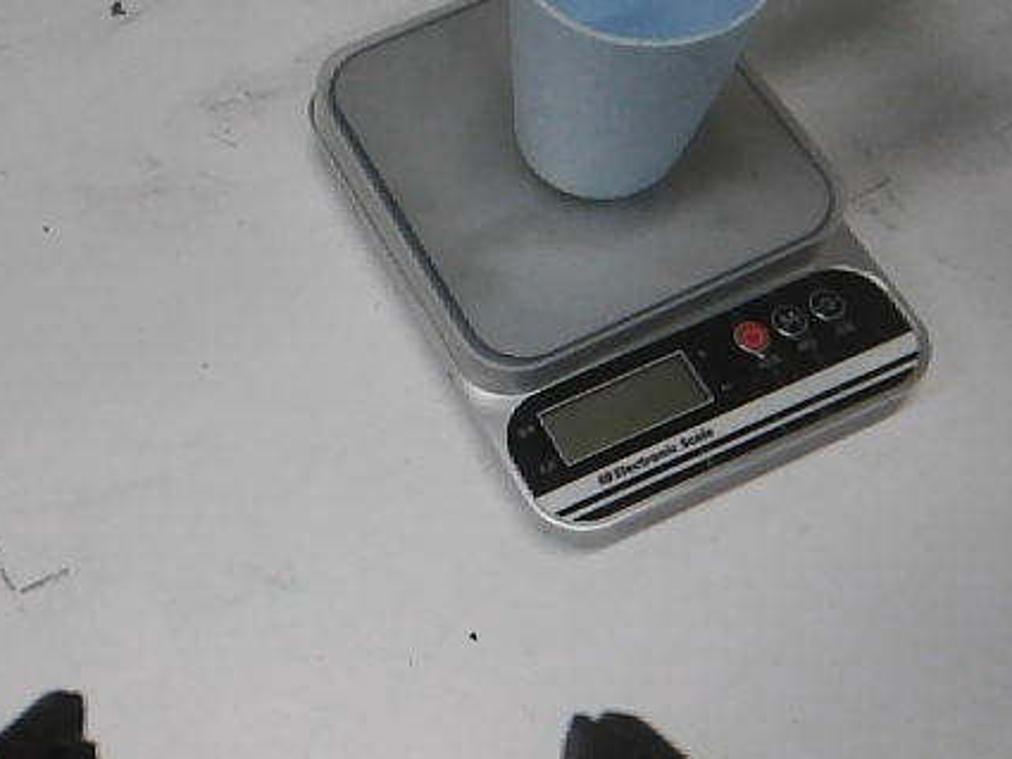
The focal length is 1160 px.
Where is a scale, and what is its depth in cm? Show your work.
Pixel: (703, 405)
Endpoints: (437, 330), (796, 128)
Size in pixels = √((796 − 437)² + (330 − 128)²) = 412 px
Actual size ≈ 14.5 cm
Depth = focal length × actual size ÷ size in pixels = 1160 × 14.5 ÷ 412 = 40.8 cm
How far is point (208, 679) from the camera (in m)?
0.371
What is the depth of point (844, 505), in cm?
38.6
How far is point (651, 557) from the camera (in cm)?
38.2
